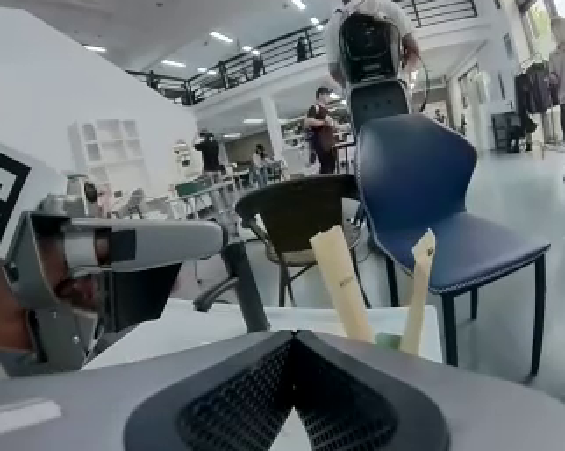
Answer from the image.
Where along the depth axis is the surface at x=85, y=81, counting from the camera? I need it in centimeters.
295.0 cm
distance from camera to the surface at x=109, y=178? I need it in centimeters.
329.7 cm
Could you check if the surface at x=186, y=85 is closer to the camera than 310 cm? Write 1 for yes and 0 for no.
0
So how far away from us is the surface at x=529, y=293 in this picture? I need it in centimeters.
88.7 cm
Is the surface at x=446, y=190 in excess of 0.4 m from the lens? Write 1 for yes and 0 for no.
1
